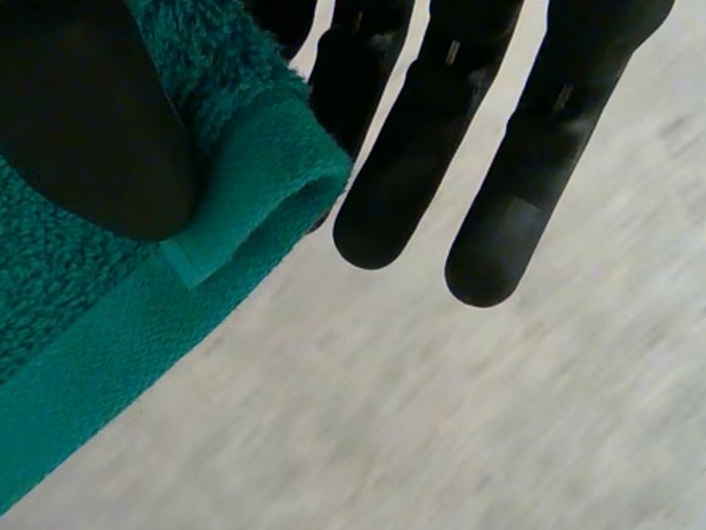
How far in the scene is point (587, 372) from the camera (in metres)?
0.580

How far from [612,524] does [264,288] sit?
36.8 centimetres

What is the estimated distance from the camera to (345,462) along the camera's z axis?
51.4 cm

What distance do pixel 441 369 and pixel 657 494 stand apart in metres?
0.229

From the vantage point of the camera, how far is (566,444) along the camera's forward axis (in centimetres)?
56.5

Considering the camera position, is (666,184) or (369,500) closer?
(369,500)

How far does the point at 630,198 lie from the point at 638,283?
0.264 feet

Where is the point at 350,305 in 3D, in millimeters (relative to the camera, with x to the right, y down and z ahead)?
(-3, 35, 535)

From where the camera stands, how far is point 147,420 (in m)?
0.480

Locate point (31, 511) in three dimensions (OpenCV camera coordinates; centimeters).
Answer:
(-24.4, 18.8, 44.9)

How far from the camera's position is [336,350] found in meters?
0.526

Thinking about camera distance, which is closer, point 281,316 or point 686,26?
point 281,316

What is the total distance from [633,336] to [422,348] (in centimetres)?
20.2

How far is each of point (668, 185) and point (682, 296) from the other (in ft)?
0.348

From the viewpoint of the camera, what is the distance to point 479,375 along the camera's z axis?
1.818 feet

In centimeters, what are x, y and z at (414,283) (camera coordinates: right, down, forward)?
(5.2, 1.6, 55.1)

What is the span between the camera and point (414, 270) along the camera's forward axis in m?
0.553

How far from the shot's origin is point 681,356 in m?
0.606

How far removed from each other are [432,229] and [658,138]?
25.4cm

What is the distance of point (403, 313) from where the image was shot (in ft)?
1.787

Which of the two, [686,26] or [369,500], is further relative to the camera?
[686,26]
